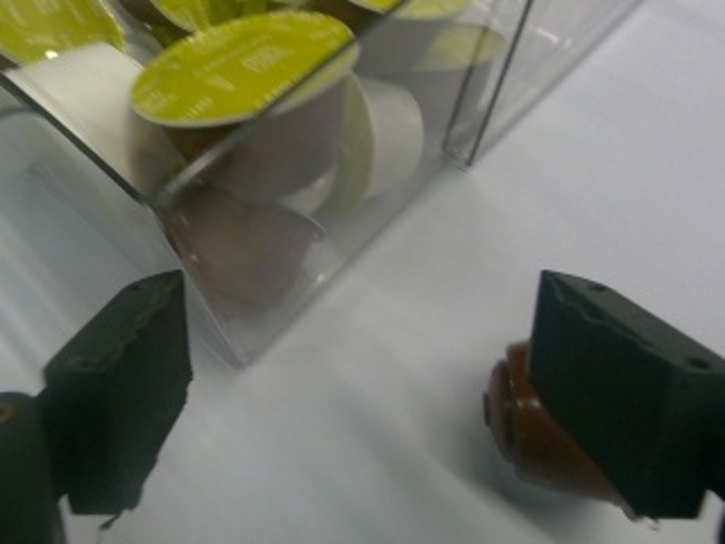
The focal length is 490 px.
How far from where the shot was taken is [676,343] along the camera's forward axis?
0.073 meters

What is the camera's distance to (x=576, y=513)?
0.495 ft

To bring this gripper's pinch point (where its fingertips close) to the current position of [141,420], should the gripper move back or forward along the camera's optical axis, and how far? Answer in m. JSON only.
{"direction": "back", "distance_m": 0.041}

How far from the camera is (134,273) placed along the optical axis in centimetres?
17.9

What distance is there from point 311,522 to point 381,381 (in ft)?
0.158

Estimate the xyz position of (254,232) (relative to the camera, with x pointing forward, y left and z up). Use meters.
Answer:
(0.129, 0.029, 0.011)

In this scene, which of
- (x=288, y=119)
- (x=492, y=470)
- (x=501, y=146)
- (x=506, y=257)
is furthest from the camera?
(x=501, y=146)

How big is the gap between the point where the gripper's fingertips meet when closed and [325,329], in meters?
0.063

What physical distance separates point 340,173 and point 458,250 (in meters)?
0.060

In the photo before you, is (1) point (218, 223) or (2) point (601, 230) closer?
(1) point (218, 223)

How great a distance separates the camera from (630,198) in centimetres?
21.4

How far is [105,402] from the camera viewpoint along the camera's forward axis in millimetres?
62

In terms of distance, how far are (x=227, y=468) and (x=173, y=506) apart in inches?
0.74

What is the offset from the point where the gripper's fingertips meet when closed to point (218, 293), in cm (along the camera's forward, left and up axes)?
(1.7, 3.7, 0.3)

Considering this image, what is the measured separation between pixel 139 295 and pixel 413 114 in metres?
0.119

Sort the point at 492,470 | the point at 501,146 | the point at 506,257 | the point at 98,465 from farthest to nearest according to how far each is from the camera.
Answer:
the point at 501,146 → the point at 506,257 → the point at 492,470 → the point at 98,465

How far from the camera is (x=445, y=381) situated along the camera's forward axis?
168mm

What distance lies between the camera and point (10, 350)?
160mm

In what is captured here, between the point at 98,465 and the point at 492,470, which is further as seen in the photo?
the point at 492,470

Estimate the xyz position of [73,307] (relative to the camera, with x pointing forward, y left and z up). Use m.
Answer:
(0.170, 0.106, -0.013)

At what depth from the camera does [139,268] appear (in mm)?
179

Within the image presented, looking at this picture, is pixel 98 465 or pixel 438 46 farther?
pixel 438 46

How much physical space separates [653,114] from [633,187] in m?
0.049

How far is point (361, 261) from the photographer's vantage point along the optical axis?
18.9 cm

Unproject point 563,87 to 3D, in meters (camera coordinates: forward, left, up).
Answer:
(0.247, -0.096, 0.089)

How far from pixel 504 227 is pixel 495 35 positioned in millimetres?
71

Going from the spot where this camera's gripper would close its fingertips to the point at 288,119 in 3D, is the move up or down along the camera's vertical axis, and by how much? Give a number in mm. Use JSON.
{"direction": "up", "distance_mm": 39}
